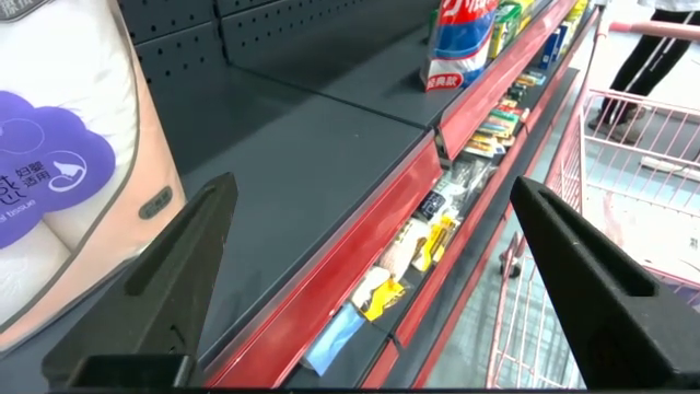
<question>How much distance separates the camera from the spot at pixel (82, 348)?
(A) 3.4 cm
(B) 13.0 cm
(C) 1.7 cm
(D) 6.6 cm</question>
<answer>(D)</answer>
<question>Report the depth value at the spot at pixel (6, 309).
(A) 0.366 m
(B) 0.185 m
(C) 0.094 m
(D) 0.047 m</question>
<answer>(B)</answer>
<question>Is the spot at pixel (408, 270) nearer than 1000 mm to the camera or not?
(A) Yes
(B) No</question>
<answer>(A)</answer>
